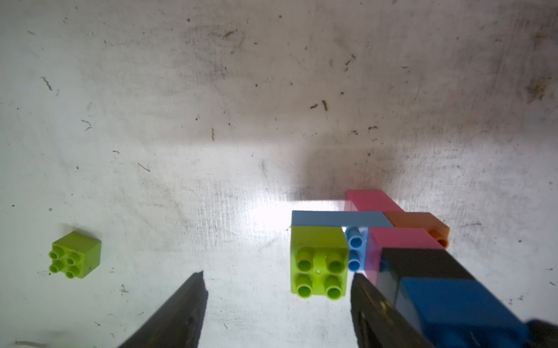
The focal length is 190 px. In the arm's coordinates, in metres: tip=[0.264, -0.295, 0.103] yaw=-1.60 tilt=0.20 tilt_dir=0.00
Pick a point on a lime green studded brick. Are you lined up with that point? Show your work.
Lime green studded brick: pixel (74, 254)
Where the gripper would land: (278, 204)
Gap right in the image: about -0.202 m
Gap up in the image: about -0.047 m
Image right, in the arm's axes = (cos(yaw), sin(yaw)) = (cos(-1.60), sin(-1.60)) = (-0.029, -1.000)
Image up, in the arm's axes = (-sin(yaw), cos(yaw)) = (1.000, -0.029)
Move = gap right * image right + gap up * image up = -0.202 * (-0.029, -1.000) + (-0.047) * (1.000, -0.029) = (-0.041, 0.203) m
Target = tip + move = (0.264, -0.295) + (-0.041, 0.203) = (0.223, -0.092) m
Distance to move = sqrt((-0.041)^2 + 0.203^2) = 0.207 m
Lined up (within 0.02 m)? 0.207 >= 0.02, so no
